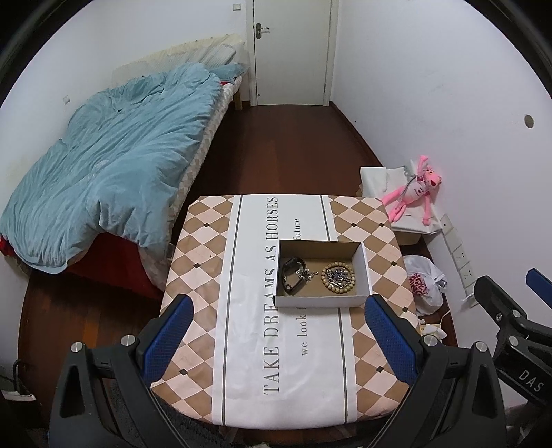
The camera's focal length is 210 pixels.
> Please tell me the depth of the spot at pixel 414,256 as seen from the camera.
33.9 in
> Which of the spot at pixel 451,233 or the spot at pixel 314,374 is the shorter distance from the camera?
the spot at pixel 314,374
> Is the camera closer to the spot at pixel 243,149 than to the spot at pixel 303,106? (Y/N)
Y
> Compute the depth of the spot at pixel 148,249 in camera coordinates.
18.4 in
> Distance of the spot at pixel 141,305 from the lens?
31.9 in
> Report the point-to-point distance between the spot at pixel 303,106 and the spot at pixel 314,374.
101.6 in
